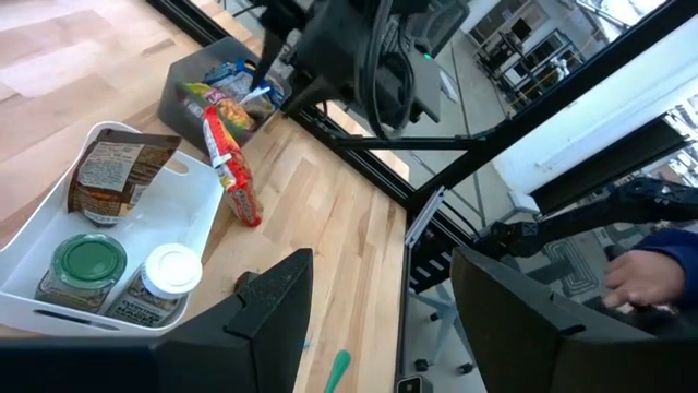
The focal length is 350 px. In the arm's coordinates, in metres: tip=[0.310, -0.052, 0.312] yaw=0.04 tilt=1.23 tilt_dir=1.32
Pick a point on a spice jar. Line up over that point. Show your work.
Spice jar: pixel (88, 263)
Where the gripper would land: below the picture
Gap right in the picture ≈ -0.079 m
Gap up in the picture ≈ 0.078 m
Picture right, in the arm's axes = (cos(yaw), sin(yaw)) = (cos(0.04), sin(0.04)) = (0.999, 0.040)
Picture up, in the arm's axes = (-sin(yaw), cos(yaw)) = (-0.040, 0.999)
Move = gap right * picture right + gap up * picture up = -0.079 * (0.999, 0.040) + 0.078 * (-0.040, 0.999) = (-0.082, 0.075) m
Target = tip + move = (0.310, -0.052) + (-0.082, 0.075) = (0.228, 0.023) m
Distance to move = sqrt((-0.082)^2 + 0.075^2) = 0.111 m
Lined up before moving (within 0.02 m)? 0.111 >= 0.02, so no
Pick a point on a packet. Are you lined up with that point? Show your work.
Packet: pixel (124, 157)
Where the gripper would land: below the picture
Gap right in the picture ≈ -0.102 m
Gap up in the picture ≈ 0.203 m
Picture right, in the arm's axes = (cos(yaw), sin(yaw)) = (cos(0.04), sin(0.04)) = (0.999, 0.040)
Picture up, in the arm's axes = (-sin(yaw), cos(yaw)) = (-0.040, 0.999)
Move = gap right * picture right + gap up * picture up = -0.102 * (0.999, 0.040) + 0.203 * (-0.040, 0.999) = (-0.110, 0.199) m
Target = tip + move = (0.310, -0.052) + (-0.110, 0.199) = (0.200, 0.147) m
Distance to move = sqrt((-0.110)^2 + 0.199^2) = 0.227 m
Lined up (within 0.02 m)? 0.227 >= 0.02, so no
